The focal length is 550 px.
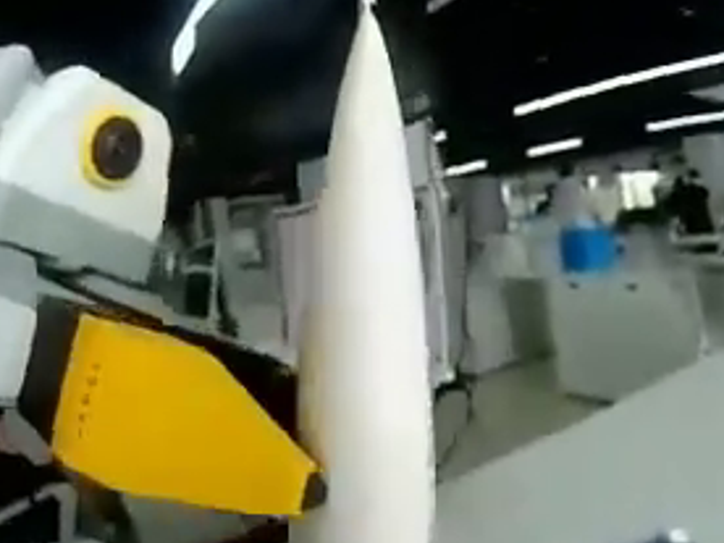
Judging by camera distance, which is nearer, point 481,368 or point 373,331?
point 373,331

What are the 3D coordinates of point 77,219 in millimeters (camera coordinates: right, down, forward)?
(-91, -19, 163)

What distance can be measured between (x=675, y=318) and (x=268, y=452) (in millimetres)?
2701

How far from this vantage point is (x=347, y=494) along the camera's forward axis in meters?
0.086

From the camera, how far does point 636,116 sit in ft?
16.895

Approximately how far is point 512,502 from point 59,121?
0.598 metres

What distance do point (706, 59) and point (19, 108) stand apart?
17.229 feet

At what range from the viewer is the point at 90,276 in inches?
6.89

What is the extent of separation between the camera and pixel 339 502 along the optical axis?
0.282ft

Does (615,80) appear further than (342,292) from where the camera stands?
Yes

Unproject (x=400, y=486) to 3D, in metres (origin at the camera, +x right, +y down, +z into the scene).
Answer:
(0.006, 0.036, 0.088)

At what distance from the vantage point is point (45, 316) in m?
0.098

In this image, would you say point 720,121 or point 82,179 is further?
point 720,121

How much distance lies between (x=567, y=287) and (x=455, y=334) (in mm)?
2413

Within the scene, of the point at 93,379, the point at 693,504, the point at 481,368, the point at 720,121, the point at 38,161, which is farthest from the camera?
the point at 720,121

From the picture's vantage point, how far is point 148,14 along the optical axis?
2.894 m

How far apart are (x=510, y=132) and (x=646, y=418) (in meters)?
5.167

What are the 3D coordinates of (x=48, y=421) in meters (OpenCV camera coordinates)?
(-0.058, 0.026, 0.089)

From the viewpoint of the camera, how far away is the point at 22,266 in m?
0.142

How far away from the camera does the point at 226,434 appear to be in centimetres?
8.3

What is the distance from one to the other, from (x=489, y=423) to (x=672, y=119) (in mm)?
4092

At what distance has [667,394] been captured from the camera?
837mm

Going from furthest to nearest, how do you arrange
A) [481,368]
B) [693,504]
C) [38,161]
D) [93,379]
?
[481,368], [693,504], [38,161], [93,379]
